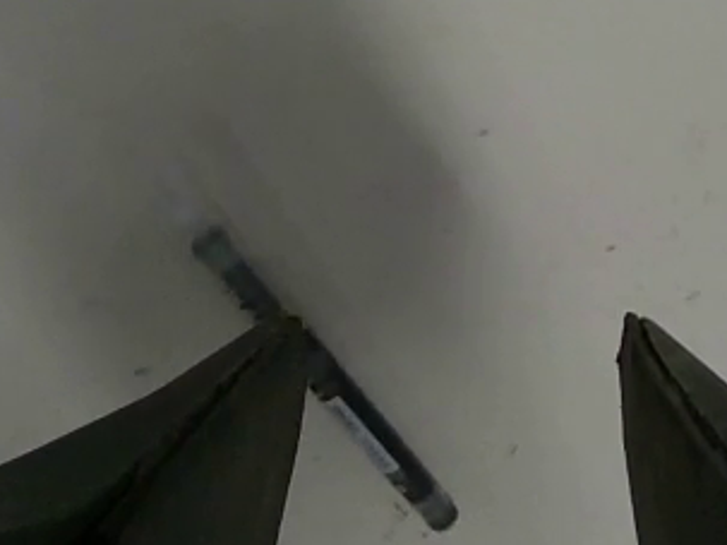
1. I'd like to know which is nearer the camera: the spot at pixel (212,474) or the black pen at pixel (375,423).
spot at pixel (212,474)
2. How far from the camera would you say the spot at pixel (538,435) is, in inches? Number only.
10
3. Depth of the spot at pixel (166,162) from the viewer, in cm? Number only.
22
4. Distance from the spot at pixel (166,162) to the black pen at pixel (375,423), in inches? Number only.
3
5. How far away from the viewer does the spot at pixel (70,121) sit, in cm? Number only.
21
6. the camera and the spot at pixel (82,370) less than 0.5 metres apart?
Yes.
